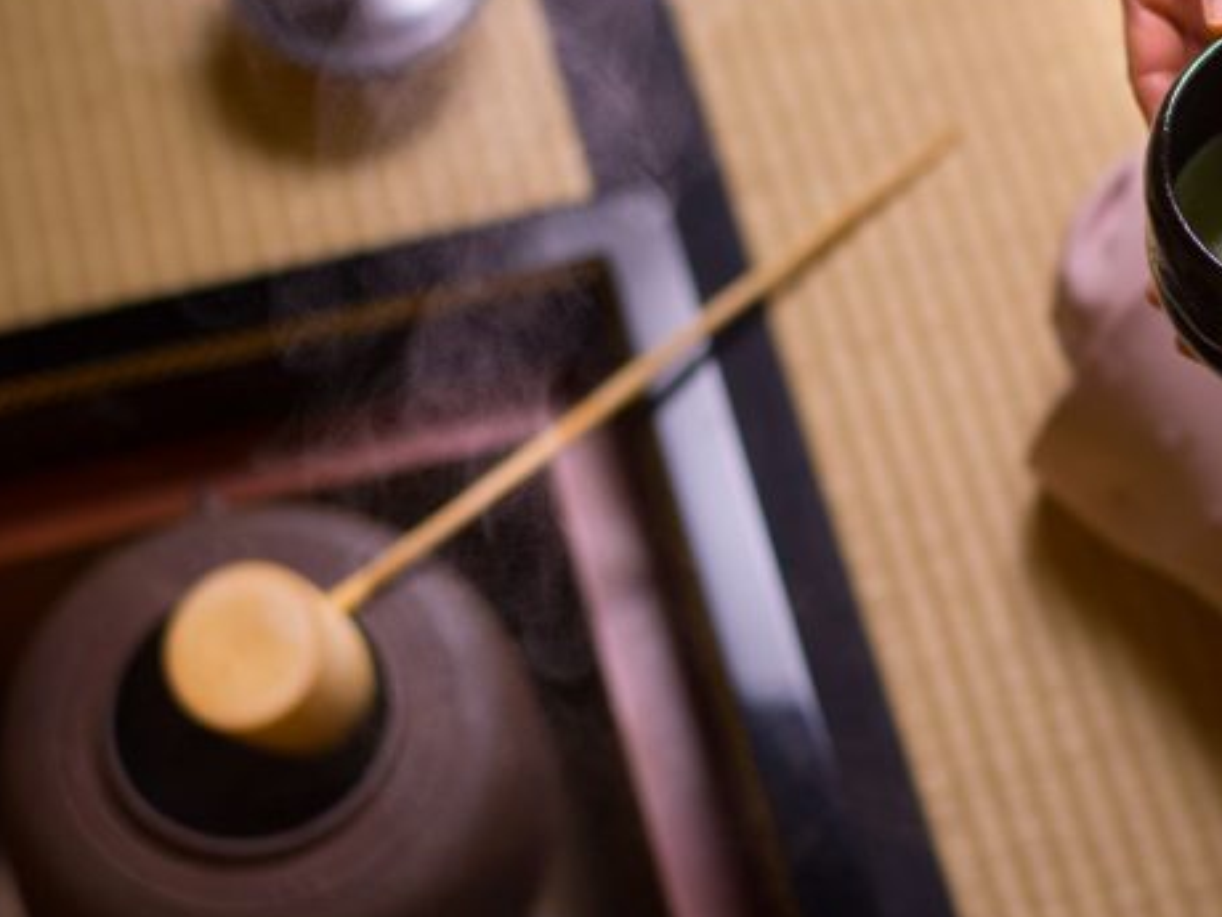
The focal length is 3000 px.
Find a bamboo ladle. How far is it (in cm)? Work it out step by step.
Pixel: (312, 631)
Edge pixels: (195, 716), (955, 136)
Apparent size = √((955 − 195)² + (716 − 136)²) = 956 px
Real size ≈ 32.7 cm
Depth = focal length × real size / apparent size = 3000 × 32.7 / 956 = 102.6 cm
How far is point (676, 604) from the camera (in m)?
1.261
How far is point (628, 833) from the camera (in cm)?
125.1
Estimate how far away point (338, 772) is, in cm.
106.1
